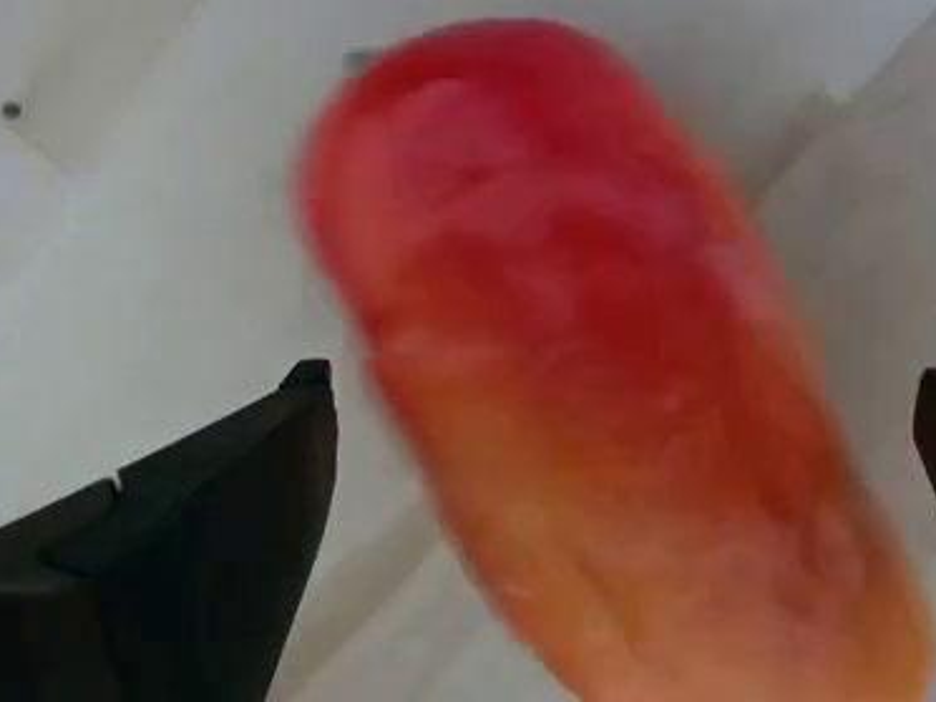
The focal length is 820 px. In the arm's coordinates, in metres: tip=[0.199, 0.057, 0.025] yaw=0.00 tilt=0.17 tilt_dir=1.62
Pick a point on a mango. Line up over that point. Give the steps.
Mango: at (595, 351)
Where the gripper would land: (625, 399)
Error right in the picture ≈ -0.005 m
Error up in the picture ≈ 0.009 m
Picture right, in the arm's axes = (cos(yaw), sin(yaw)) = (cos(0.00), sin(0.00)) = (1.000, 0.000)
Picture up, in the arm's axes = (-sin(yaw), cos(yaw)) = (0.000, 1.000)
Move = error right × picture right + error up × picture up = -0.005 × (1.000, 0.000) + 0.009 × (0.000, 1.000) = (-0.005, 0.009) m
New position = tip + move = (0.199, 0.057) + (-0.005, 0.009) = (0.194, 0.066) m
Length of the move = √((-0.005)² + 0.009²) = 0.010 m
Lined up to begin with (within 0.02 m)? 0.010 < 0.02, so yes
